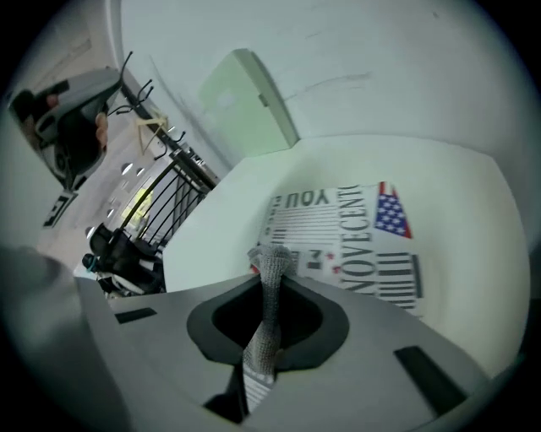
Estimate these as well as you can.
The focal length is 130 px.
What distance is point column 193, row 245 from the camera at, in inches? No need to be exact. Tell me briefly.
12 inches from the camera.

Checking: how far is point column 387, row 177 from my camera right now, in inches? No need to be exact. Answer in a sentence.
That's 6 inches.

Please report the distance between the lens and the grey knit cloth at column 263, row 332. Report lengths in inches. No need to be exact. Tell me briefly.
3 inches from the camera.

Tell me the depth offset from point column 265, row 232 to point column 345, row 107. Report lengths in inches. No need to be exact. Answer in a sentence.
Point column 345, row 107 is 2 inches farther back.

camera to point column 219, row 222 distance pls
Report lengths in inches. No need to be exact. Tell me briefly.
Close to 12 inches.

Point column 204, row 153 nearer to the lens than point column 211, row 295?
No.

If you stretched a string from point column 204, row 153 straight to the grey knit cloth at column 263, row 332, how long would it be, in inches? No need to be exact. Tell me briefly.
Close to 48 inches.

